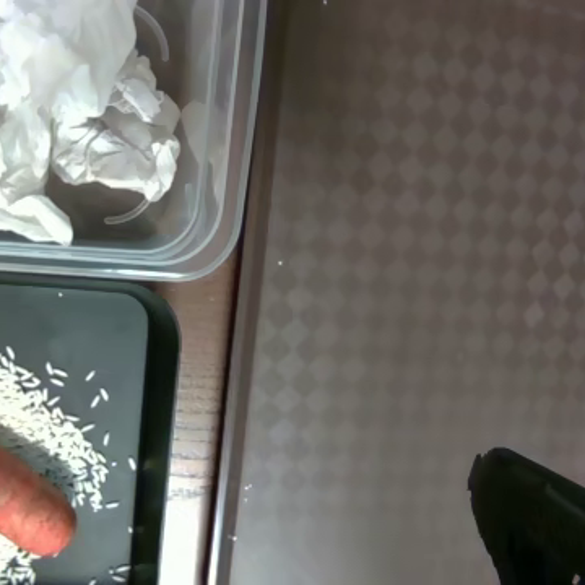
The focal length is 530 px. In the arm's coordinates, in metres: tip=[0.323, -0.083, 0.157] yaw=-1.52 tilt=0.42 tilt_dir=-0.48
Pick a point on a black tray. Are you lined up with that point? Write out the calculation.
Black tray: pixel (142, 358)
Spot straight below the gripper: (140, 330)
Offset right in the picture ~ 0.000 m
Offset up in the picture ~ -0.013 m
Picture right, in the arm's axes = (cos(yaw), sin(yaw)) = (cos(-1.52), sin(-1.52)) = (0.051, -0.999)
Picture up, in the arm's axes = (-sin(yaw), cos(yaw)) = (0.999, 0.051)
Move = offset right * picture right + offset up * picture up = 0.000 * (0.051, -0.999) + (-0.013) * (0.999, 0.051) = (-0.013, -0.001) m
Goal = tip + move = (0.323, -0.083) + (-0.013, -0.001) = (0.310, -0.084) m
Distance to move = sqrt((-0.013)**2 + (-0.001)**2) = 0.013 m
Lined up (within 0.02 m)? 0.013 < 0.02, so yes
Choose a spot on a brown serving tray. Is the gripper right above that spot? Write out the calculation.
Brown serving tray: pixel (475, 244)
Spot straight below the gripper: (140, 330)
Offset right in the picture ~ 0.179 m
Offset up in the picture ~ 0.044 m
Picture right, in the arm's axes = (cos(yaw), sin(yaw)) = (cos(-1.52), sin(-1.52)) = (0.051, -0.999)
Picture up, in the arm's axes = (-sin(yaw), cos(yaw)) = (0.999, 0.051)
Move = offset right * picture right + offset up * picture up = 0.179 * (0.051, -0.999) + 0.044 * (0.999, 0.051) = (0.053, -0.177) m
Goal = tip + move = (0.323, -0.083) + (0.053, -0.177) = (0.376, -0.260) m
Distance to move = sqrt(0.053**2 + (-0.177)**2) = 0.185 m
Lined up (within 0.02 m)? 0.185 >= 0.02, so no
